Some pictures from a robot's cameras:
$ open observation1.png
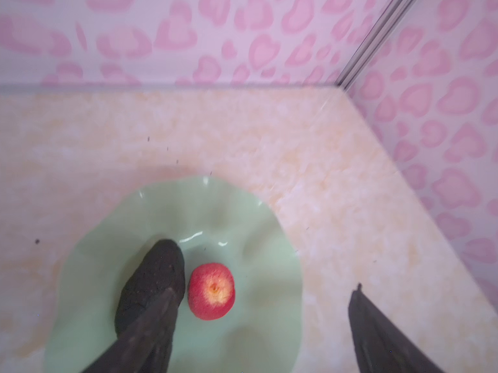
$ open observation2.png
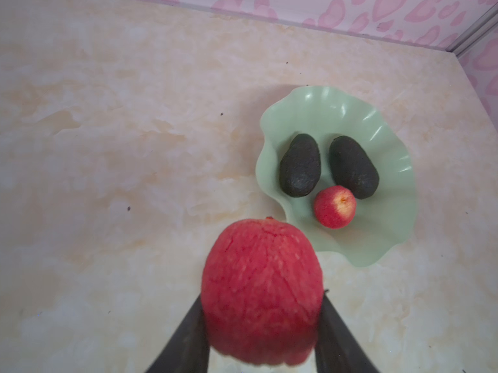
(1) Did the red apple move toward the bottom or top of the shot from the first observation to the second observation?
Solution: top
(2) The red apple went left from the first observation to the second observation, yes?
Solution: no
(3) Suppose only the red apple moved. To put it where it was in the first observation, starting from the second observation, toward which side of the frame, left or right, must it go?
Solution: left
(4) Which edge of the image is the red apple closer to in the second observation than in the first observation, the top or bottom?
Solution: top
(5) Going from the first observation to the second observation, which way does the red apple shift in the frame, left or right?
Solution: right
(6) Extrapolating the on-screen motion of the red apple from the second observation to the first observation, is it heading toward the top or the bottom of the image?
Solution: the bottom
